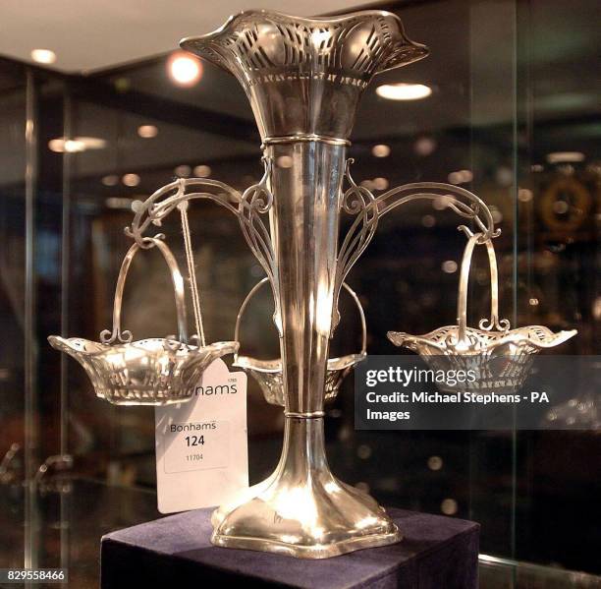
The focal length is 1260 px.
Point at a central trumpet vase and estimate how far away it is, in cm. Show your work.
Position in the image: (303, 255)
Edge pixels: (303, 554), (307, 19)
Size in pixels = √((307 − 303)² + (554 − 19)²) = 535 px
Actual size ≈ 29.8 cm
Distance from the camera = focal length × actual size / size in pixels = 1260 × 29.8 / 535 = 70.2 cm
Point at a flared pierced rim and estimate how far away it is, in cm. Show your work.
Position in the image: (268, 16)
Edge pixels: (182, 39), (427, 49)
Size in pixels = √((427 − 182)² + (49 − 39)²) = 245 px
Actual size ≈ 13.5 cm
Distance from the camera = focal length × actual size / size in pixels = 1260 × 13.5 / 245 = 69.4 cm
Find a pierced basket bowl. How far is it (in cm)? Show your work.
Position in the image: (142, 367)
Edge pixels: (50, 343), (235, 351)
Size in pixels = √((235 − 50)² + (351 − 343)²) = 185 px
Actual size ≈ 10.1 cm
Distance from the camera = focal length × actual size / size in pixels = 1260 × 10.1 / 185 = 68.8 cm
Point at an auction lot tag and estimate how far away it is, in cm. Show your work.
Position in the image: (203, 443)
Edge pixels: (182, 510), (227, 367)
Size in pixels = √((227 − 182)² + (510 − 367)²) = 150 px
Actual size ≈ 9.0 cm
Distance from the camera = focal length × actual size / size in pixels = 1260 × 9.0 / 150 = 75.6 cm
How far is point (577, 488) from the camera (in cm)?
95.7
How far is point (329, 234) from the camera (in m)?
0.712
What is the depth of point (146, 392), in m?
0.691
